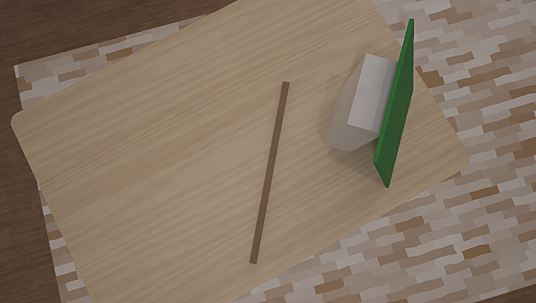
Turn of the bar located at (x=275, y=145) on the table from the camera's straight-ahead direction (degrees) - 10 degrees
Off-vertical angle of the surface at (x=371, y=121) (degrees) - 90 degrees
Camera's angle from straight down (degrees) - 7 degrees
